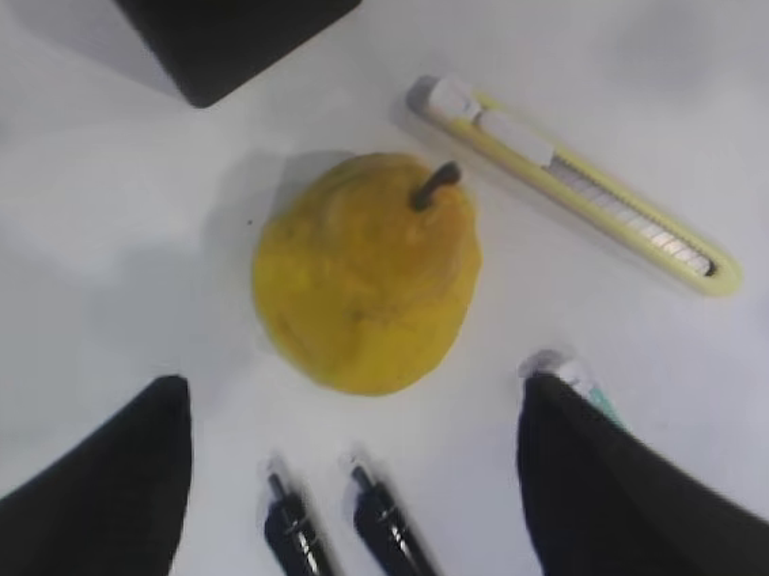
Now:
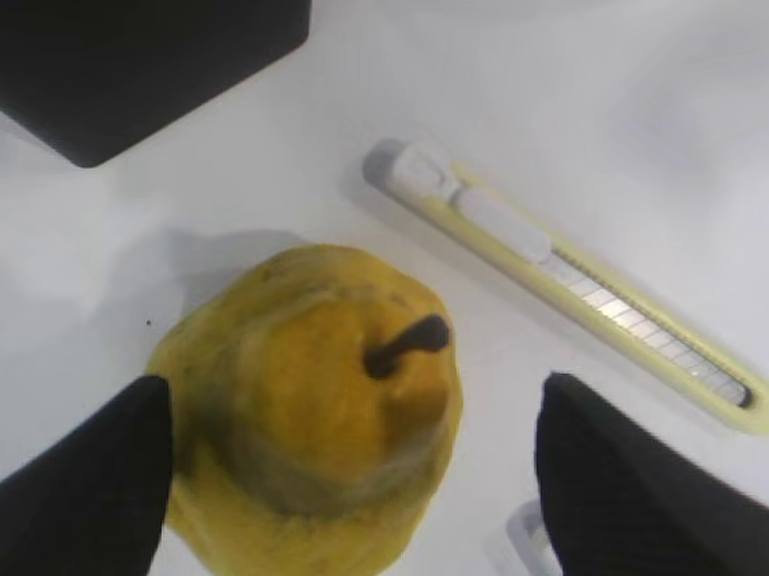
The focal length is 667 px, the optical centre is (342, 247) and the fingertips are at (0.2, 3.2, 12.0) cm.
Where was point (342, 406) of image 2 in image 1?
[396, 229]
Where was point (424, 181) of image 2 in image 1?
[454, 107]
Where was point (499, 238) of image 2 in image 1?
[512, 148]
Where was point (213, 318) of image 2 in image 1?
[303, 199]
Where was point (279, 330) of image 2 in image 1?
[351, 192]
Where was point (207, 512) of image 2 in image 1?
[305, 318]
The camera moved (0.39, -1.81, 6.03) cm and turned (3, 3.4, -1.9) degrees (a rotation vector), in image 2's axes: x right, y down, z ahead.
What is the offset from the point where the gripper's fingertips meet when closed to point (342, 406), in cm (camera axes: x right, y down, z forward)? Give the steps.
In image 1: (396, 229)
Lens distortion: small
Corrected for the turn = (396, 229) rotated by (-3, -3.4, 1.9) degrees = (356, 265)
Parallax in y = 265 - 406 = -141 px
Pixels from centre = 265 - 247 = 18 px
Depth = (focal length * move down - pixels from centre * move ahead) / parallax = (667 * (-1.81) - 18 * 6.03) / (-141) = (-1207.27 - 108.54) / (-141) = -1315.81 / (-141) = 9.3 cm
Right of the camera = (x - centre x) * depth / focal length = (342 - 342) * 9.3 / 667 = 0.0 cm
Down from the camera = (y - centre y) * depth / focal length = (406 - 247) * 9.3 / 667 = 2.2 cm
From the fingertips = (right, down, depth) - fingertips = (0.0, 2.2, 9.3) - (0.2, 3.2, 12.0) = (-0.2, -1.0, -2.7) cm
Is that point where the fingertips would close? no
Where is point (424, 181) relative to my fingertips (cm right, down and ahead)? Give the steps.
In image 1: (454, 107)
Lens distortion: small
Corrected for the turn = (454, 107) rotated by (-3, -3.4, 1.9) degrees = (417, 147)
Parallax in y = 147 - 181 = -34 px
Pixels from centre = 147 - 247 = -100 px
Depth = (focal length * move down - pixels from centre * move ahead) / parallax = (667 * (-1.81) - (-100) * 6.03) / (-34) = (-1207.27 - (-603)) / (-34) = -604.27 / (-34) = 17.8 cm
Right of the camera = (x - centre x) * depth / focal length = (424 - 342) * 17.8 / 667 = 2.2 cm
Down from the camera = (y - centre y) * depth / focal length = (181 - 247) * 17.8 / 667 = -1.8 cm
From the fingertips = (right, down, depth) - fingertips = (2.2, -1.8, 17.8) - (0.2, 3.2, 12.0) = (2.0, -5.0, 5.8) cm
Is that point where the fingertips would close? no
